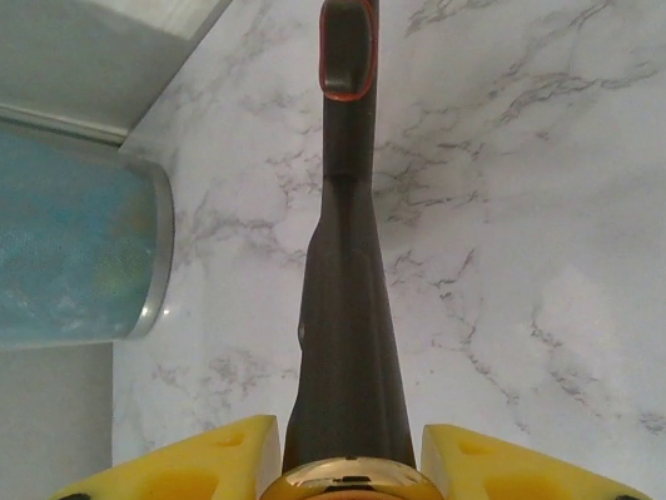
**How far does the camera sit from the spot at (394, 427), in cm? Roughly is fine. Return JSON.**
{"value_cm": 8}

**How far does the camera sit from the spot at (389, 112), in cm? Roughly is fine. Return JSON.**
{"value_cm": 29}

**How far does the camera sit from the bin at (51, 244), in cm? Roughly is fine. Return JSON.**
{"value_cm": 45}

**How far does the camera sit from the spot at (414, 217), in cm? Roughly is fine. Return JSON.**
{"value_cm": 26}

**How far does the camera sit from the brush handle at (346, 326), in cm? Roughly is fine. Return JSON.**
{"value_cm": 10}

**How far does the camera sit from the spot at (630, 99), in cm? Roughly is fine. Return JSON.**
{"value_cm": 18}

